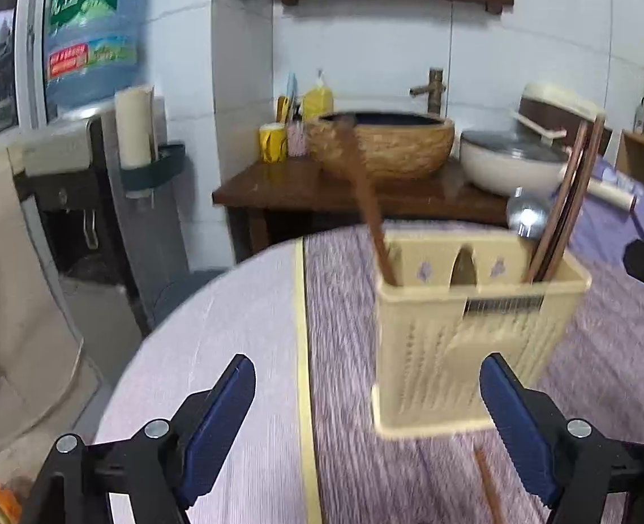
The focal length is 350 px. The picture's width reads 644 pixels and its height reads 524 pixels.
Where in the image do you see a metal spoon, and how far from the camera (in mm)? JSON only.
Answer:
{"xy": [528, 217], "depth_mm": 233}

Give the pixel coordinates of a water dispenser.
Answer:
[95, 34]

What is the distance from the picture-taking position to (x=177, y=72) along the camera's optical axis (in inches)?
29.43

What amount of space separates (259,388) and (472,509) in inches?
8.60

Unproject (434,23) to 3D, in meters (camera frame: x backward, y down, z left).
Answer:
(-0.880, -0.766, -0.334)

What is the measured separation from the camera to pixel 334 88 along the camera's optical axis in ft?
3.50

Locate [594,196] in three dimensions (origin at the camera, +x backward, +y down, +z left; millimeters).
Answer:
(-600, -153, -609)

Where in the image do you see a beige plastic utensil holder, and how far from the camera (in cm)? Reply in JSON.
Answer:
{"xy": [474, 346], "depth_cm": 20.0}

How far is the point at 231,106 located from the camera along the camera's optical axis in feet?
2.83

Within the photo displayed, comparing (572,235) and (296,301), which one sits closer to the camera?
(296,301)

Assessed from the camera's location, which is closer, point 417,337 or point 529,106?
point 417,337

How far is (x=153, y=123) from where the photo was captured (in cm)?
65.0

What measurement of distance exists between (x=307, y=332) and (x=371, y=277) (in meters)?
0.13

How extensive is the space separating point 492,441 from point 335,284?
27.4 cm

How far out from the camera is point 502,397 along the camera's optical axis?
0.09 metres

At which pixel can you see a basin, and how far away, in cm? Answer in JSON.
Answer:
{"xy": [383, 142], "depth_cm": 71.3}

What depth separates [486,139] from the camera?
728 mm

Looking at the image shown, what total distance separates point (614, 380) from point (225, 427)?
1.297ft

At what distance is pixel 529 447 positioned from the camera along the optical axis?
0.220 ft

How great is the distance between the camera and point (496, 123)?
100.0 cm

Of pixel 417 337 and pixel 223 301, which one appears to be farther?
pixel 223 301

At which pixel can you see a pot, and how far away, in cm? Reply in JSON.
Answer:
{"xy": [514, 159], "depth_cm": 63.9}
